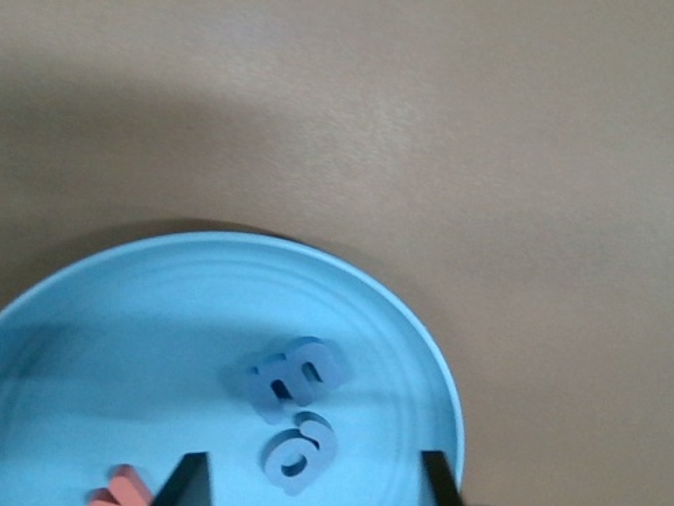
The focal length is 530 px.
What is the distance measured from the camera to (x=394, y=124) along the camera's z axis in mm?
210

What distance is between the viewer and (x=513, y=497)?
0.257 meters

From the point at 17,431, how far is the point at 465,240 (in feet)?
0.626

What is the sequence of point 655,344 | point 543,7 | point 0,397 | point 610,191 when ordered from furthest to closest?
point 655,344 → point 610,191 → point 543,7 → point 0,397

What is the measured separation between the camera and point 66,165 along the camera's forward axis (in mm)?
188

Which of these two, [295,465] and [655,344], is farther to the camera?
[655,344]

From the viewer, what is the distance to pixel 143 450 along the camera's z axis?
0.210 m

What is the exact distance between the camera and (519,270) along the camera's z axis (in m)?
0.233

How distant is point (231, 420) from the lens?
0.215 meters

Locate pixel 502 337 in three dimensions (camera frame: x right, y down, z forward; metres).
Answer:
(0.076, 0.039, 0.238)

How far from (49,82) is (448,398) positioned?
0.611 ft

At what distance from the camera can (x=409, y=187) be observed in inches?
8.50

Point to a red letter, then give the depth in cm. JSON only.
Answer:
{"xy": [105, 503], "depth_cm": 20.4}

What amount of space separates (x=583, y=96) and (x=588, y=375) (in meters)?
0.131

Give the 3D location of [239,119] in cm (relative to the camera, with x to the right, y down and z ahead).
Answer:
(-3.6, -4.9, 19.8)

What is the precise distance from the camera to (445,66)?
0.687 feet

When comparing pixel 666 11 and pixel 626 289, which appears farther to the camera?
pixel 626 289

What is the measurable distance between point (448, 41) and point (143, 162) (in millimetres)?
124
